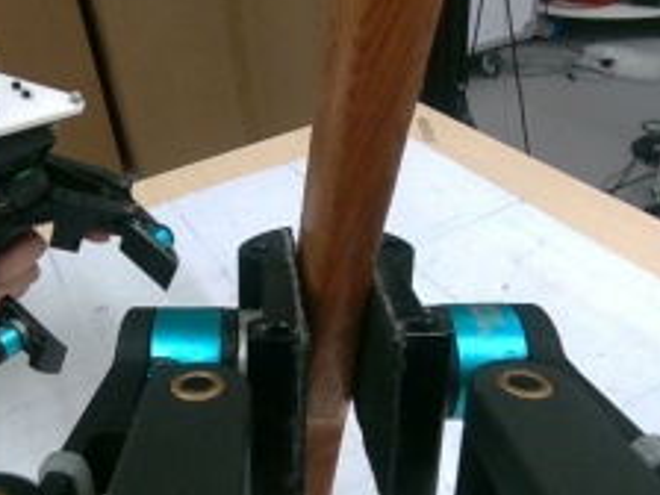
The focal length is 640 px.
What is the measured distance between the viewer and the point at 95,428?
0.070 metres

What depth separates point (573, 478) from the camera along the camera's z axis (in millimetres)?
59

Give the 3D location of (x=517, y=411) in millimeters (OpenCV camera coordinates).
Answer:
(19, 17, 69)

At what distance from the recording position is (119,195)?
38.0cm

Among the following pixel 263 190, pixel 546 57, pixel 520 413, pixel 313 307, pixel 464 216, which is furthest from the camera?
pixel 546 57

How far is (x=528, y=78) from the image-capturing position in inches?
102.28

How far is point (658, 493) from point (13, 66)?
6.780 ft

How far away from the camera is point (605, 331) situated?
17.23 inches

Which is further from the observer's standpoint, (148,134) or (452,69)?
(148,134)

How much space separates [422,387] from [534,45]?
3042mm

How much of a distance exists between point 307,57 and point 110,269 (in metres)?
1.796

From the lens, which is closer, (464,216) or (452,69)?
(464,216)

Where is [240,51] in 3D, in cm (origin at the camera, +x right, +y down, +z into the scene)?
(-29.4, -63.2, 205.3)

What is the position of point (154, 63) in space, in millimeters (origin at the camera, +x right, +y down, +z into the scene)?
(-537, -563, 1914)

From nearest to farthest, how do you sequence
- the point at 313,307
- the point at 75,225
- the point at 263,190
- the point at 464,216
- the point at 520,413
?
the point at 520,413 < the point at 313,307 < the point at 75,225 < the point at 464,216 < the point at 263,190

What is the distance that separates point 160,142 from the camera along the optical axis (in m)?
2.040

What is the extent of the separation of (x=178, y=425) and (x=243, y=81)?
2.137 meters

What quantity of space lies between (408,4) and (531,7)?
9.564 ft

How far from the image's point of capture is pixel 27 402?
1.354 ft

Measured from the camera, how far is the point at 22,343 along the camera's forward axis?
0.963ft

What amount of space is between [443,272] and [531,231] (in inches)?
3.53

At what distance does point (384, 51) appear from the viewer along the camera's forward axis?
7.2 centimetres

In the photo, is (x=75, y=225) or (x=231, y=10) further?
(x=231, y=10)
